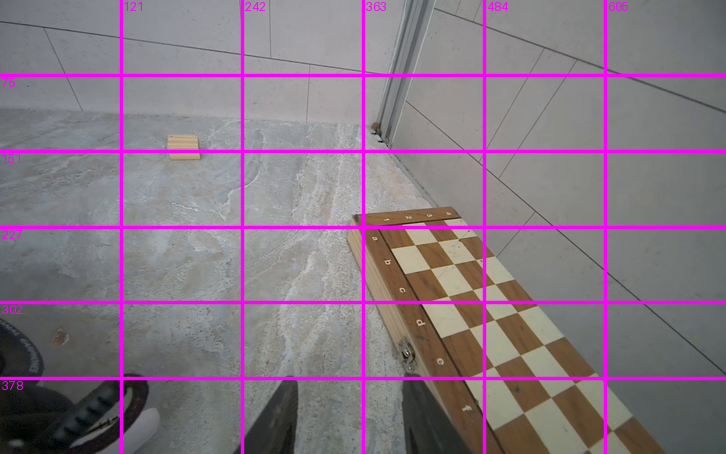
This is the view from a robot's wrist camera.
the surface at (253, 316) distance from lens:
191mm
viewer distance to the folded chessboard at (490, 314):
194mm
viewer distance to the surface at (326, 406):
160mm
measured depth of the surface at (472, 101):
345mm
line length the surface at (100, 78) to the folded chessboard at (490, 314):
523mm
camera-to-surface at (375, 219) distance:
243mm
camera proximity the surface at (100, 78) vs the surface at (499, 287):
The surface at (499, 287)
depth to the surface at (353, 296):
219mm
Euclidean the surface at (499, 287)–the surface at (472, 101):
254mm
